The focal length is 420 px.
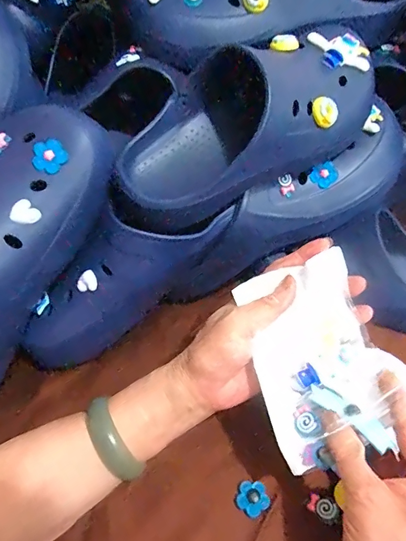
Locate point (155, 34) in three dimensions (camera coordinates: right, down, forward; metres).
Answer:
(-0.048, -0.241, 0.425)

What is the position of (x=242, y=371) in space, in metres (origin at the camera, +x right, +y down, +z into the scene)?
(0.030, 0.076, 0.313)

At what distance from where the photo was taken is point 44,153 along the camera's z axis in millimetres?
305

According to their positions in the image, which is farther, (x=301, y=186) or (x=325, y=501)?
(x=301, y=186)

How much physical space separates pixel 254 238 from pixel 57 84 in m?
0.300

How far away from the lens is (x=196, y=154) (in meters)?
0.373

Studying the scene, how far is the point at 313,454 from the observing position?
28.7cm

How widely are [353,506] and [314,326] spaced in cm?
11.9

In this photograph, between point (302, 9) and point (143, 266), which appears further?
point (302, 9)

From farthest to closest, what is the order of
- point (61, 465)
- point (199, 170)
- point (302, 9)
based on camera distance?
point (302, 9) > point (199, 170) > point (61, 465)

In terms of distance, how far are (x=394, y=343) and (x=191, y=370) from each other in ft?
0.776

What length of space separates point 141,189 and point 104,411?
178 millimetres

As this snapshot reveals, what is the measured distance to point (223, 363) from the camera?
0.299 meters

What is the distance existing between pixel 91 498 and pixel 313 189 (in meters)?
0.317

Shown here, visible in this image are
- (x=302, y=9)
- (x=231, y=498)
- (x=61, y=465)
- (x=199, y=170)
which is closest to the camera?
(x=61, y=465)

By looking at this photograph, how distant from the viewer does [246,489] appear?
330mm

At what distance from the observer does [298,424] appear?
0.962 feet

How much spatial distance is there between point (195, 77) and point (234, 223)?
0.427 feet

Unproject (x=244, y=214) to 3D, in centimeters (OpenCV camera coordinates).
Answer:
(3.8, -5.1, 38.1)

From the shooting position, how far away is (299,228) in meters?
0.401

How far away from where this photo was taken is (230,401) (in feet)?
1.038

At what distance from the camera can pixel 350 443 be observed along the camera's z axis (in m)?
0.275
